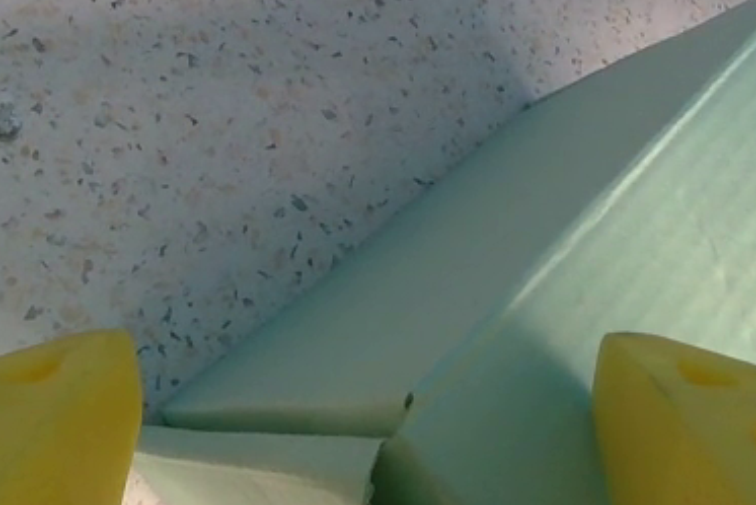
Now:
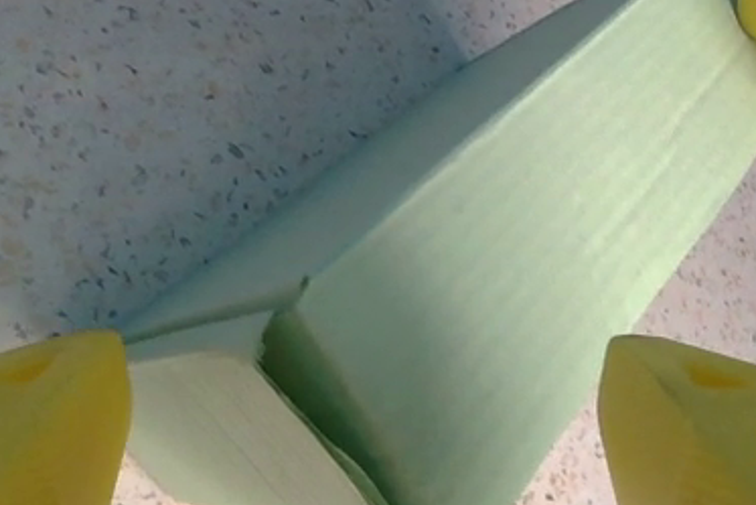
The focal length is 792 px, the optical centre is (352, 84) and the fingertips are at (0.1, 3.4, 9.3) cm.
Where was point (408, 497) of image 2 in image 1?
out of view
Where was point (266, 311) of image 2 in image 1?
[370, 439]
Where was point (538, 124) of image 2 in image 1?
[654, 195]
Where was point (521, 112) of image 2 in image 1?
[632, 184]
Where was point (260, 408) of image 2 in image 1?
out of view
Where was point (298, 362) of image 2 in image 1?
[407, 499]
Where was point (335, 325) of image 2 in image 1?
[444, 450]
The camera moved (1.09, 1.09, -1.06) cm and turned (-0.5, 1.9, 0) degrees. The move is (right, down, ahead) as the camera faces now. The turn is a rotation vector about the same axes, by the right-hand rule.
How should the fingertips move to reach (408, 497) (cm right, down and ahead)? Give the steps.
Match in image 1: out of view, so can't triangulate
Estimated depth: about 9.4 cm
Right of the camera = (x - centre x) * depth / focal length = (408 - 352) * 9.4 / 792 = 0.7 cm
Down from the camera = (y - centre y) * depth / focal length = (497 - 84) * 9.4 / 792 = 4.9 cm
From the fingertips = (right, down, depth) - fingertips = (0.7, 4.9, 9.4) - (0.1, 3.4, 9.3) = (0.6, 1.5, 0.1) cm
Would the fingertips close on that exact spot? maybe
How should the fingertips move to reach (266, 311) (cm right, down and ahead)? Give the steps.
Match in image 1: (370, 439)
Lens distortion: small
With the camera's turn undone = (370, 439) rotated by (0.5, -1.9, 0) degrees = (344, 431)
Parallax in y = 431 - 311 = 120 px
Pixels from centre = 431 - 84 = 347 px
Depth = (focal length * move down - pixels from centre * move ahead) / parallax = (792 * 1.09 - 347 * (-1.06)) / 120 = (863.28 - (-367.82)) / 120 = 1231.1 / 120 = 10.3 cm
Right of the camera = (x - centre x) * depth / focal length = (266 - 352) * 10.3 / 792 = -1.1 cm
Down from the camera = (y - centre y) * depth / focal length = (311 - 84) * 10.3 / 792 = 3.0 cm
From the fingertips = (right, down, depth) - fingertips = (-1.1, 3.0, 10.3) - (0.1, 3.4, 9.3) = (-1.2, -0.4, 1.0) cm
Would the fingertips close on that exact spot? maybe
